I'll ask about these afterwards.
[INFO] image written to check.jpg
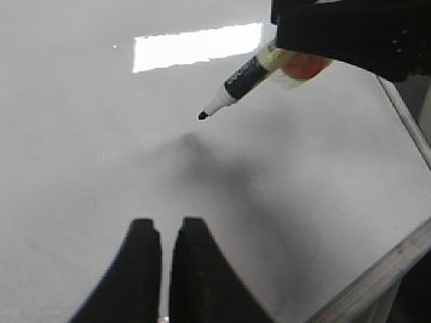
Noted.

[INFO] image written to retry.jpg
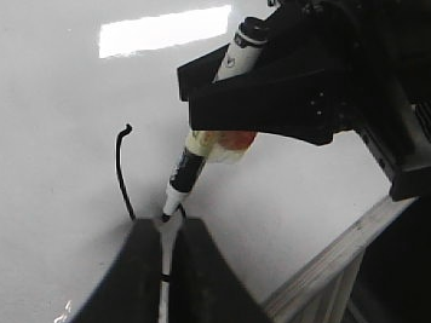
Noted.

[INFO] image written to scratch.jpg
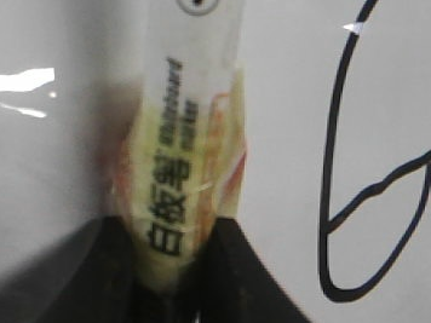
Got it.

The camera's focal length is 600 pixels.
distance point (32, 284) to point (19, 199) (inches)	0.7
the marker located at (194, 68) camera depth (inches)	3.5
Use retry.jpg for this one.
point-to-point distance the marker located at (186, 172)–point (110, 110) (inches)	2.4
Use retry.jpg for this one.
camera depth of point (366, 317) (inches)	47.3
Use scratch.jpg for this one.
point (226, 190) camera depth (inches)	4.7
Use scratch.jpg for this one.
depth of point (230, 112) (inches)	4.4
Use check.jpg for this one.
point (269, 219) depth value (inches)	16.2
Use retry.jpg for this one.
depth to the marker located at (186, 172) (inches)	13.7
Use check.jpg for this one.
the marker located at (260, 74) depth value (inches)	13.7
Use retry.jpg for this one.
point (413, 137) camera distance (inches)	10.9
